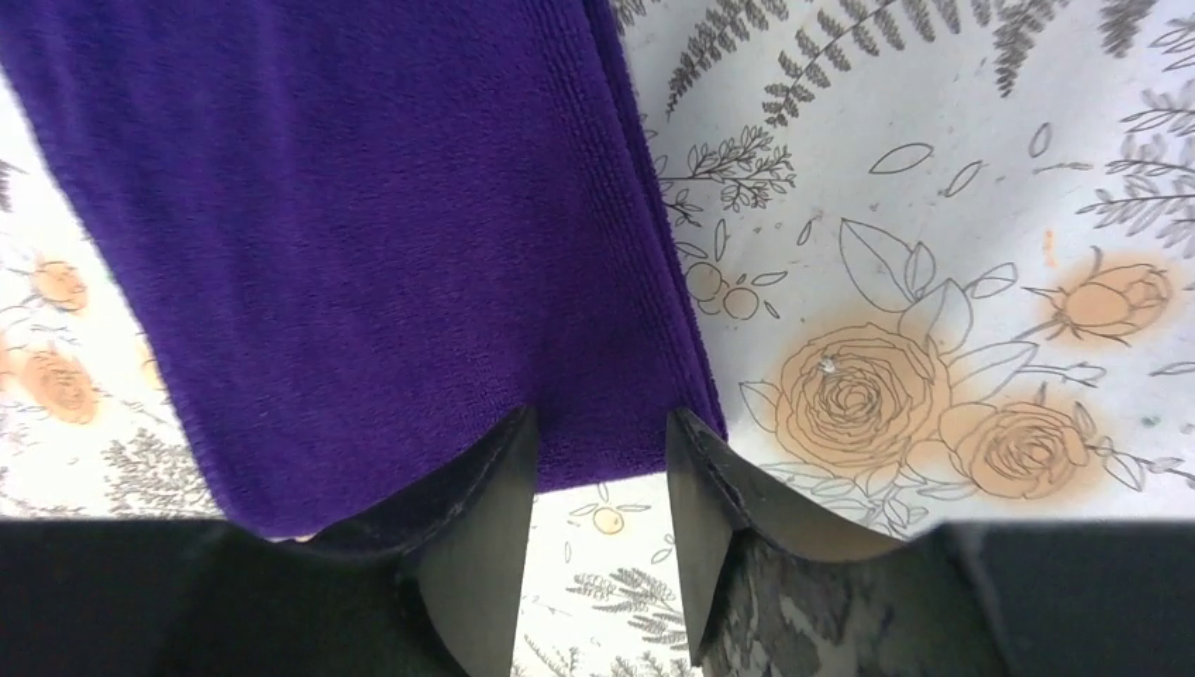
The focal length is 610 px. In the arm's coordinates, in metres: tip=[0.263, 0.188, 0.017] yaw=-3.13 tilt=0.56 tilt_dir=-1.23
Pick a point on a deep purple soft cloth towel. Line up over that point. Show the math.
Deep purple soft cloth towel: at (354, 169)
Where the gripper would land: (605, 403)
Error right in the picture: about -0.063 m
Error up in the picture: about 0.057 m
Picture right, in the arm's axes = (cos(yaw), sin(yaw)) = (cos(-3.13), sin(-3.13)) = (-1.000, -0.012)
Picture up, in the arm's axes = (-sin(yaw), cos(yaw)) = (0.012, -1.000)
Move = error right * picture right + error up * picture up = -0.063 * (-1.000, -0.012) + 0.057 * (0.012, -1.000) = (0.064, -0.056) m
New position = tip + move = (0.263, 0.188) + (0.064, -0.056) = (0.327, 0.132) m
Length of the move = sqrt(0.064^2 + (-0.056)^2) = 0.085 m
Lined up already (within 0.02 m)? 0.085 >= 0.02, so no
